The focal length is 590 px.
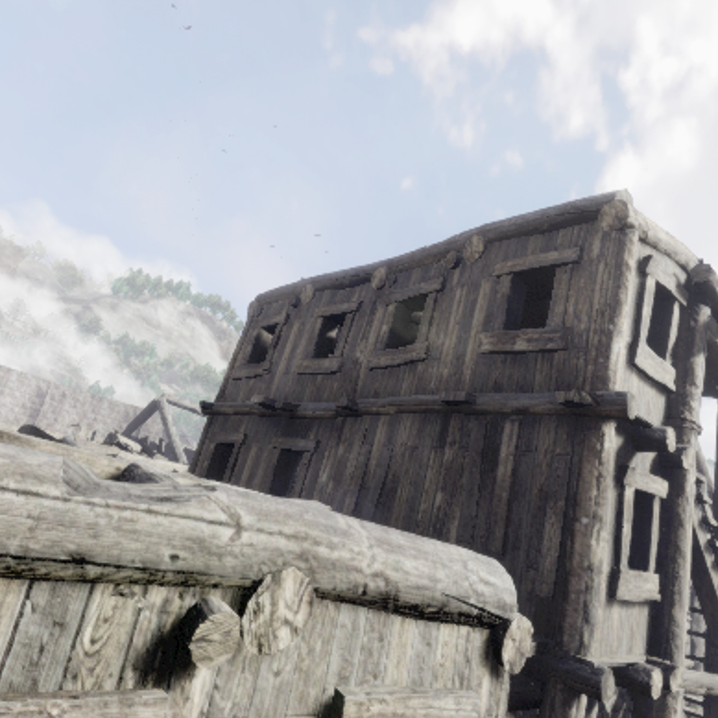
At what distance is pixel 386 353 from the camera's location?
977 centimetres

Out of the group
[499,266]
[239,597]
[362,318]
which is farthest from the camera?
[362,318]

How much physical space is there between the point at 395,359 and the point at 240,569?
687 centimetres

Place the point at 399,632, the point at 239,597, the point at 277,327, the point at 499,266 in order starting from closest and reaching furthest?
the point at 239,597
the point at 399,632
the point at 499,266
the point at 277,327

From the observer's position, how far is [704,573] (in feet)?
27.0

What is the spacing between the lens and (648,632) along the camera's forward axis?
7.08 m

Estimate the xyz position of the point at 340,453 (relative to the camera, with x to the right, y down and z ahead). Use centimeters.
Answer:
(-28, 157, 962)

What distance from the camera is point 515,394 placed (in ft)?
24.5

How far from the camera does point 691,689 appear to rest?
7205mm

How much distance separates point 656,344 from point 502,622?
17.9 ft

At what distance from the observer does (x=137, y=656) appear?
2560mm

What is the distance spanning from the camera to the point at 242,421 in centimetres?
1240

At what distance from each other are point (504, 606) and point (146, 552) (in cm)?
283

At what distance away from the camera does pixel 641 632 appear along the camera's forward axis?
6897mm

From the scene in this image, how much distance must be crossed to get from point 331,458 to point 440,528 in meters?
2.71

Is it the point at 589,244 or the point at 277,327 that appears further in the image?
the point at 277,327

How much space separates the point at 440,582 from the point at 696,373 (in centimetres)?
623

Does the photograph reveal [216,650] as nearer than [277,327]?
Yes

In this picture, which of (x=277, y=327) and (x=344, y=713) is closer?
(x=344, y=713)

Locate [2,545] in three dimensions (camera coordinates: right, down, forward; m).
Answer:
(-1.33, 0.71, 2.23)

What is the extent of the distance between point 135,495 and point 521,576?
5069 mm

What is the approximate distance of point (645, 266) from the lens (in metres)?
7.66

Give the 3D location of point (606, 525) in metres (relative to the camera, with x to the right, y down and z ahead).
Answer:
(2.74, 1.84, 6.28)
